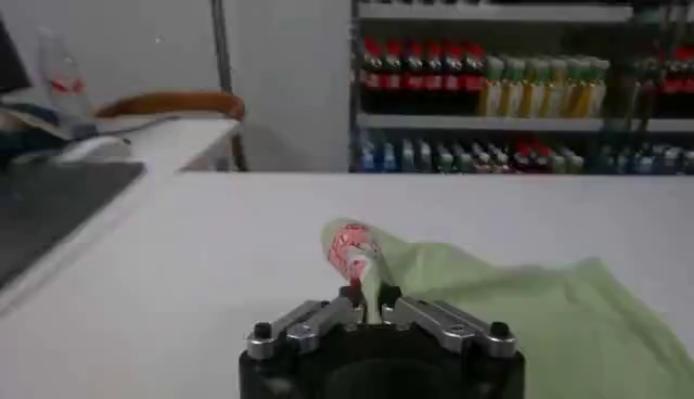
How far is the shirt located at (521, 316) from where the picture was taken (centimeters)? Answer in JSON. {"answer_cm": 31.5}
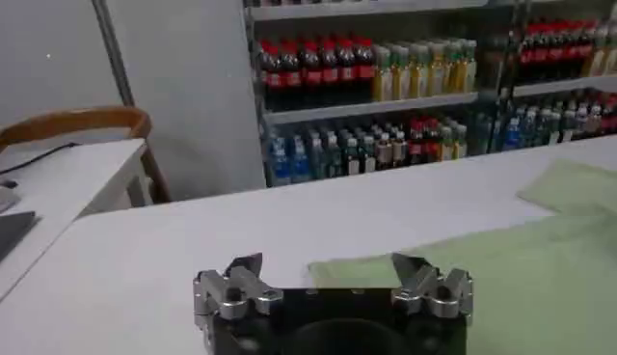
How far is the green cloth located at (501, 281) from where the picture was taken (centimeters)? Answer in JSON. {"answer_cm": 31.6}
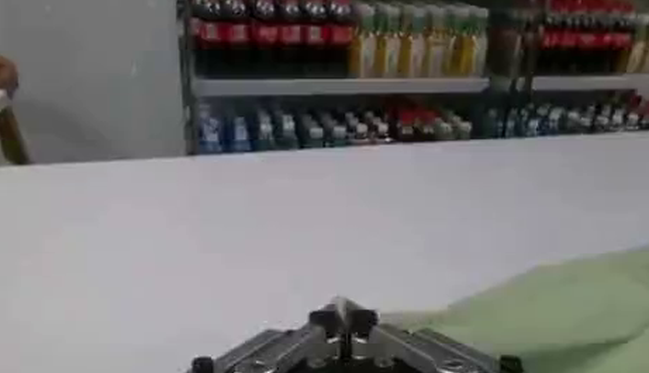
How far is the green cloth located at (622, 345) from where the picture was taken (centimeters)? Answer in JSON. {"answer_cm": 30.0}
